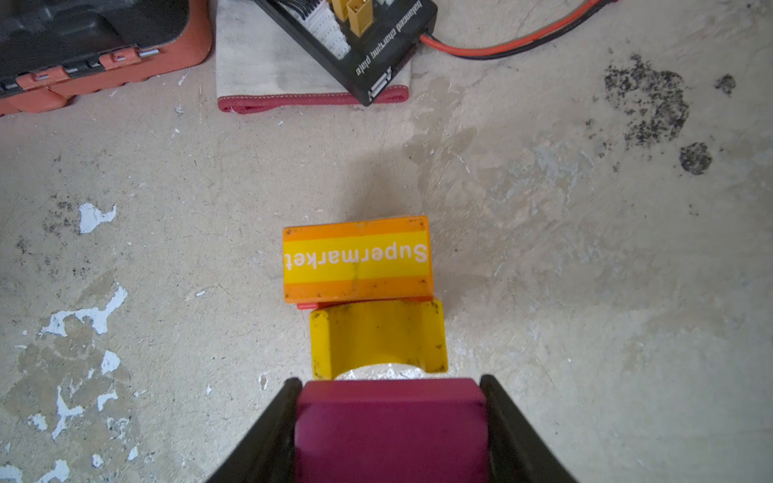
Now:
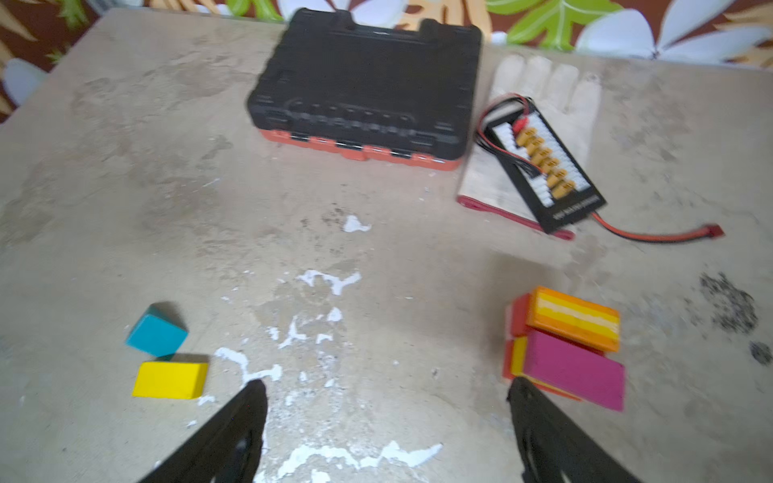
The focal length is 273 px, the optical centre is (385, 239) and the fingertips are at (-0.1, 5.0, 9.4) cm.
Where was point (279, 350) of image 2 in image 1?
[55, 440]
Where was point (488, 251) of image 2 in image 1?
[294, 172]
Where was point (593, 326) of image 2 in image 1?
[382, 266]
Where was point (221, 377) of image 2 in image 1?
out of view
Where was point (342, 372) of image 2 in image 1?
[145, 433]
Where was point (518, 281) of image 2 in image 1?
[345, 200]
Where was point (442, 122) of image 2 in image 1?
out of view
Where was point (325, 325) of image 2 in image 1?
[102, 381]
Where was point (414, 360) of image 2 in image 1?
[232, 377]
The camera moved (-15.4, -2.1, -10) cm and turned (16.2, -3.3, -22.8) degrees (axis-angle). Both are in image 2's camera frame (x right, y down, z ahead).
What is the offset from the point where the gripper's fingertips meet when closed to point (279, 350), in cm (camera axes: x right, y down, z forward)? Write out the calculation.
In image 1: (55, 440)
Lens distortion: small
With the camera's turn undone = (55, 440) rotated by (-16.2, 3.3, 22.8) degrees = (-39, 385)
Shift in x = -39 − 279 = -318 px
Pixels from centre = -39 − 385 = -424 px
Depth = (focal length × move right − pixels from centre × move ahead) / shift = (273 × (-15.4) − (-424) × (-10)) / (-318) = (-4204.2 − 4240) / (-318) = -8444.2 / (-318) = 26.6 cm
Right of the camera ≈ -10.3 cm
Down from the camera ≈ 10.0 cm
Offset = (right, down, depth) − fingertips = (-10.3, 10.0, 26.6) − (-0.1, 5.0, 9.4) = (-10.2, 5.0, 17.2) cm
Between the fingers? no
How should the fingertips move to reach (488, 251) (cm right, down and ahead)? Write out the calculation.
In image 1: (294, 172)
Lens distortion: small
With the camera's turn undone = (294, 172) rotated by (-16.2, 3.3, 22.8) degrees = (331, 224)
Shift in x = 331 − 488 = -157 px
Pixels from centre = 331 − 385 = -54 px
Depth = (focal length × move right − pixels from centre × move ahead) / shift = (273 × (-15.4) − (-54) × (-10)) / (-157) = (-4204.2 − 540) / (-157) = -4744.2 / (-157) = 30.2 cm
Right of the camera = (x − centre x) × depth / focal length = (488 − 385) × 30.2 / 273 = 11.4 cm
Down from the camera = (y − centre y) × depth / focal length = (251 − 239) × 30.2 / 273 = 1.3 cm
Offset = (right, down, depth) − fingertips = (11.4, 1.3, 30.2) − (-0.1, 5.0, 9.4) = (11.5, -3.7, 20.8) cm
Between the fingers? no
